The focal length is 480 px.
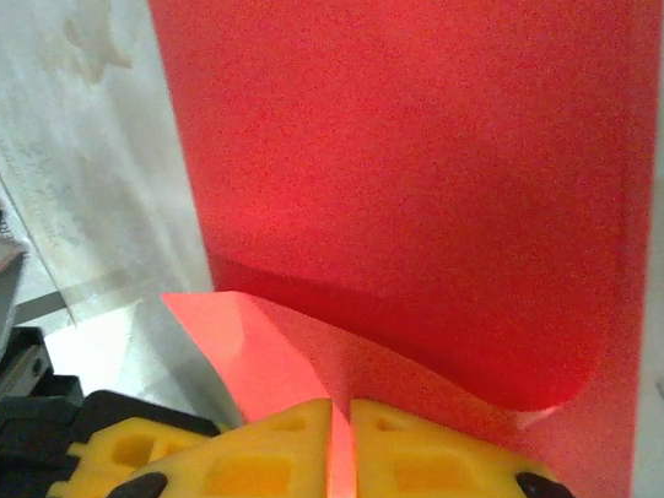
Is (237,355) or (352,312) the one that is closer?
(352,312)

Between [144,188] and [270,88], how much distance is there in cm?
7.3

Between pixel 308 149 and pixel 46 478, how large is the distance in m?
0.104

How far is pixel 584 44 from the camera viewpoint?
0.160ft

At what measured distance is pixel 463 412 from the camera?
0.250ft

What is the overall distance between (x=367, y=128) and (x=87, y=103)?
121mm

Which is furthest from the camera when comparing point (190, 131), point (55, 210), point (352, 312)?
point (55, 210)

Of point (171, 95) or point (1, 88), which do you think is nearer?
point (171, 95)

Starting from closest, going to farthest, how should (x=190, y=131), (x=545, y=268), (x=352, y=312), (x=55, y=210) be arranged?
(x=545, y=268), (x=352, y=312), (x=190, y=131), (x=55, y=210)

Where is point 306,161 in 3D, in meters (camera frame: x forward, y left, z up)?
(0.086, 0.005, 0.016)

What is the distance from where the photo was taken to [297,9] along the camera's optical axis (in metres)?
0.076

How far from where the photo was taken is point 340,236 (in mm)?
86

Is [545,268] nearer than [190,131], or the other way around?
[545,268]

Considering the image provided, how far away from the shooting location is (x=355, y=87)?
7.3 centimetres

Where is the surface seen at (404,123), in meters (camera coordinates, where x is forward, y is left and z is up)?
(0.068, -0.010, 0.018)

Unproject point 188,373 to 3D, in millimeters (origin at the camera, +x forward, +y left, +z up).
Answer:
(167, 49, -43)

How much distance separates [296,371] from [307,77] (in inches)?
2.52

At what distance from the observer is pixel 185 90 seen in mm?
109

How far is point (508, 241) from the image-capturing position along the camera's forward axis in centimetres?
6.2

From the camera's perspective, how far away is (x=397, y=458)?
69mm

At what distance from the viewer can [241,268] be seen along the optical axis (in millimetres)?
116

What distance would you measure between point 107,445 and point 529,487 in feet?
0.359

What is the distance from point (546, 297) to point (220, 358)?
98 millimetres
